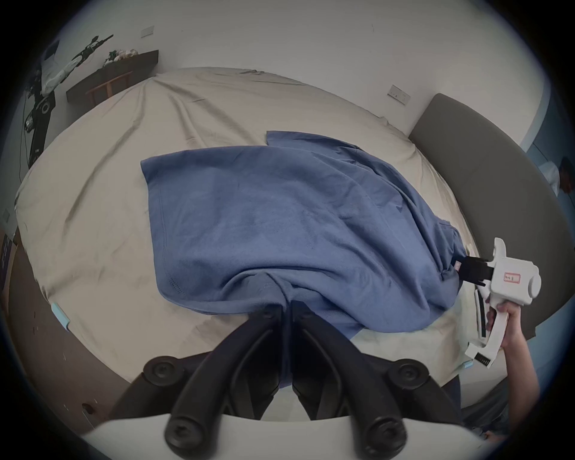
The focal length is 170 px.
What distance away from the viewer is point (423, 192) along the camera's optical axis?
1.435ft

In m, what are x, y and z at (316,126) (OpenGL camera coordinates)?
(0.082, 0.301, -0.430)

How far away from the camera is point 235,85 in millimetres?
542

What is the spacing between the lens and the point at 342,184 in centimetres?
22.4

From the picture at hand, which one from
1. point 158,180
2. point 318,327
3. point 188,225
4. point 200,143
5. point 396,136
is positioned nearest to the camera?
point 318,327

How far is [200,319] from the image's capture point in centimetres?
13.8

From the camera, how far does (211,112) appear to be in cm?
34.1

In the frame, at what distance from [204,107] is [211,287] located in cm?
47.7

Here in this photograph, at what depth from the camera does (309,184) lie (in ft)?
0.736

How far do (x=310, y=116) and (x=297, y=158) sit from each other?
38.3 cm

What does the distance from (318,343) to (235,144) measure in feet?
1.051

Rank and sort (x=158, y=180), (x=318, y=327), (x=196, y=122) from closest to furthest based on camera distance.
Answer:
(x=318, y=327) < (x=158, y=180) < (x=196, y=122)

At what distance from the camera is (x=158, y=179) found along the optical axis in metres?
0.188

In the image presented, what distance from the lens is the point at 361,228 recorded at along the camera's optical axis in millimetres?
205

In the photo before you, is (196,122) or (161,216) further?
(196,122)

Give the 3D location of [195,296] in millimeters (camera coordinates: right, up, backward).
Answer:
(-85, -61, -135)

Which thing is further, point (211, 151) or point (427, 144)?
point (427, 144)

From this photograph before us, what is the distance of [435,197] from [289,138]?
0.572 meters

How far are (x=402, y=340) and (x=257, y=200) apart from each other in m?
0.281

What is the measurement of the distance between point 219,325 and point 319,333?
11.4cm

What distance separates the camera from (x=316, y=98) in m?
0.681

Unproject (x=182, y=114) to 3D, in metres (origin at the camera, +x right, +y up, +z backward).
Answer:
(-0.266, 0.293, -0.311)

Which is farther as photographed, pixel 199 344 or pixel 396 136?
pixel 396 136
